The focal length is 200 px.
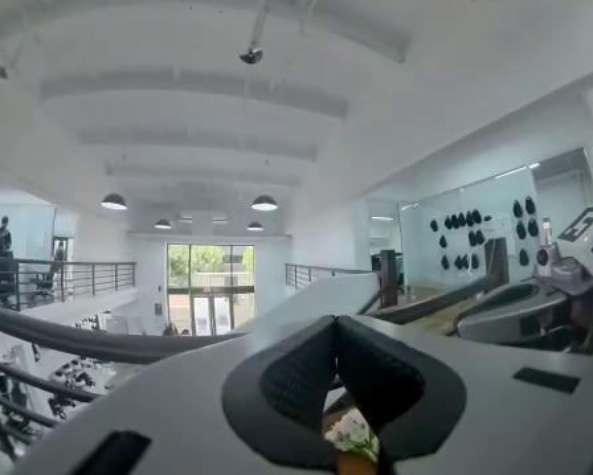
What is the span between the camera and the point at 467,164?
2464 millimetres

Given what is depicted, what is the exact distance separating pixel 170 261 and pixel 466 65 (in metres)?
8.677

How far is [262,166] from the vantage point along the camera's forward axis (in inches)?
204.19

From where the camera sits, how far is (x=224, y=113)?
327.0 centimetres

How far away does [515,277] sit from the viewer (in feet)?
6.460

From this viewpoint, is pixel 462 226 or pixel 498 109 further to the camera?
pixel 462 226

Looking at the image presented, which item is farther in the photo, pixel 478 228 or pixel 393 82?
pixel 478 228

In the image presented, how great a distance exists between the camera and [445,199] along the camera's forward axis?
3245mm

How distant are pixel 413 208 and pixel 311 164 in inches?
108.74

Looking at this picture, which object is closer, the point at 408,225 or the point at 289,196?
the point at 408,225

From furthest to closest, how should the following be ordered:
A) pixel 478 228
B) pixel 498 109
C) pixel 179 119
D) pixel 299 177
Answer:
pixel 299 177
pixel 179 119
pixel 478 228
pixel 498 109

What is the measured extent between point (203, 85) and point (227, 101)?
1.729ft

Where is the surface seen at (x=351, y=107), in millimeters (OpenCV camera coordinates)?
(896, -2266, 2973)

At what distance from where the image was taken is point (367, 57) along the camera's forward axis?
5.868 ft

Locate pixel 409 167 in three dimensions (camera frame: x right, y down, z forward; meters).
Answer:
(1.239, -0.776, 1.902)

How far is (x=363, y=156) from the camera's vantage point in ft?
8.885

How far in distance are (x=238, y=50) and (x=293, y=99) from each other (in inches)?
45.74

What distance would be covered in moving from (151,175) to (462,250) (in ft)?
24.133

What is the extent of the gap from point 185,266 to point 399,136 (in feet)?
24.436

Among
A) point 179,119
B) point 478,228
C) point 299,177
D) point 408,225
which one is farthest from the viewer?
point 299,177

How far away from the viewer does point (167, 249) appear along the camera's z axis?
6.780 meters

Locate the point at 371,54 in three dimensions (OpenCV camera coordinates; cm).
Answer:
(81.1, -219.0, 172.1)

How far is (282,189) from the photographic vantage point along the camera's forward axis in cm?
639.0
